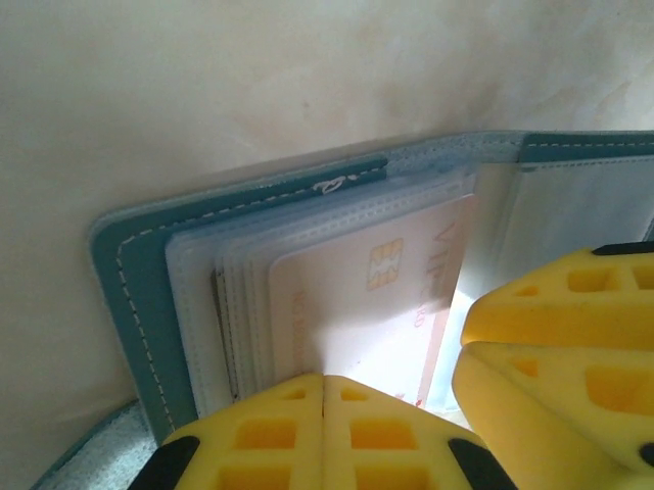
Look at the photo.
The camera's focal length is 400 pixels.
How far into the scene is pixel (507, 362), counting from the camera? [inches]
Approximately 3.2 inches.

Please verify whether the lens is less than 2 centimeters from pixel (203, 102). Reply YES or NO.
NO.

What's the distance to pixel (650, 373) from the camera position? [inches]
Approximately 2.7 inches.

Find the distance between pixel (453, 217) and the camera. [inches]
Approximately 3.8 inches.

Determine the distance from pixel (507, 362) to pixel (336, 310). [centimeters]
Approximately 3.6 centimeters.

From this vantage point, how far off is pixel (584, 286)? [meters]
Approximately 0.101 meters.

